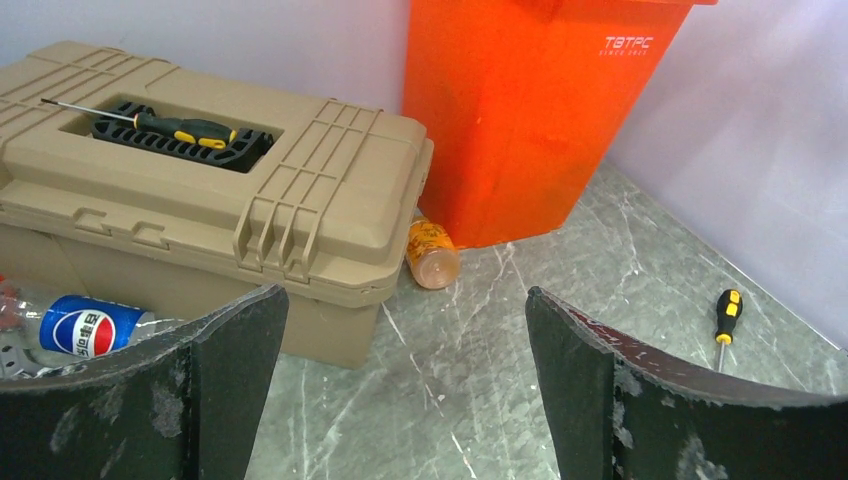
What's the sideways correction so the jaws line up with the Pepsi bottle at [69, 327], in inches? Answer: left: 13 inches
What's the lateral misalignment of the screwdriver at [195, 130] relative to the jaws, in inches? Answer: left: 8 inches
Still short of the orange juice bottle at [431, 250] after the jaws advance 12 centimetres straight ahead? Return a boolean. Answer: true
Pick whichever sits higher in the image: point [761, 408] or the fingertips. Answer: the fingertips
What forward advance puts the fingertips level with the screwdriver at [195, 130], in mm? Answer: 238 millimetres
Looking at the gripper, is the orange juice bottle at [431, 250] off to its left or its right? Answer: right
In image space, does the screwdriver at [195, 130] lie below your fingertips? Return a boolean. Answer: false
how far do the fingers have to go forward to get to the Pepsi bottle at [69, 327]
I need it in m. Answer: 0.11 metres
